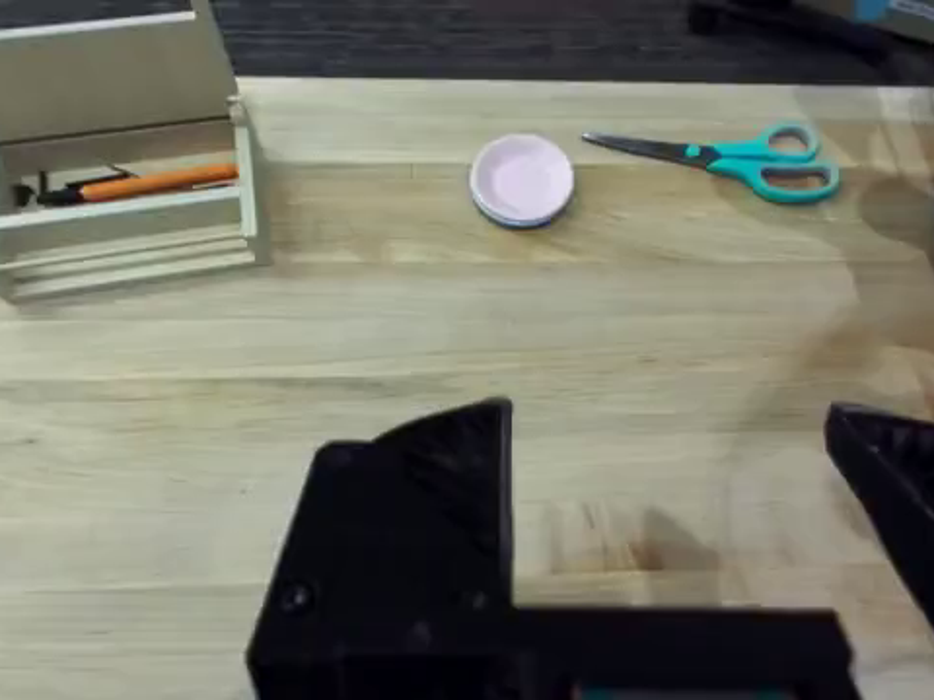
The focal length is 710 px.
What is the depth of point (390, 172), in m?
0.570
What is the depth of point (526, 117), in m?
0.598
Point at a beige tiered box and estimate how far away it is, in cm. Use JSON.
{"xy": [102, 164], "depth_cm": 54.3}
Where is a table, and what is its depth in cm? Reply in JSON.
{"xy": [481, 331], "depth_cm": 52.0}
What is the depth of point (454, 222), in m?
0.555
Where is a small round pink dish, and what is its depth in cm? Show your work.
Location: (524, 179)
Edge pixels: (467, 181), (573, 181)
Apparent size = 573 - 467 = 106 px
True size ≈ 8.3 cm
Depth = focal length × true size / apparent size = 710 × 8.3 / 106 = 55.6 cm
